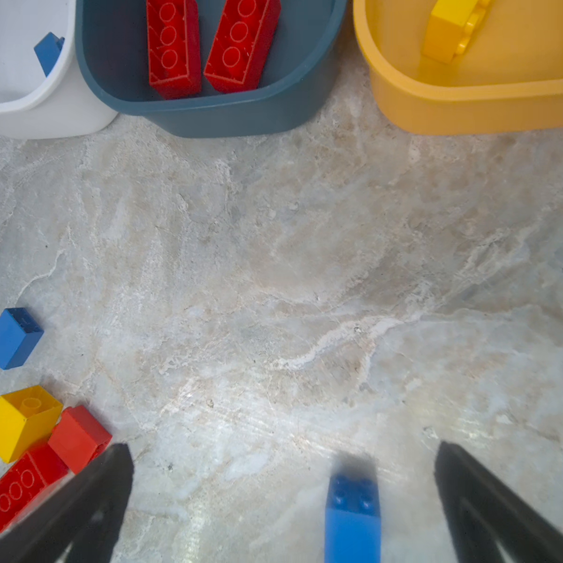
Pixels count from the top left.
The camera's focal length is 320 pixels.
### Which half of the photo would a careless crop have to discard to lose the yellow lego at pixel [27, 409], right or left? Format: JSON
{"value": "left"}

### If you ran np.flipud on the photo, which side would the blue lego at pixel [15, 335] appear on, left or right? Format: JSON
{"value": "left"}

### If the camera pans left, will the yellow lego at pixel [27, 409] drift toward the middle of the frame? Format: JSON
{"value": "yes"}

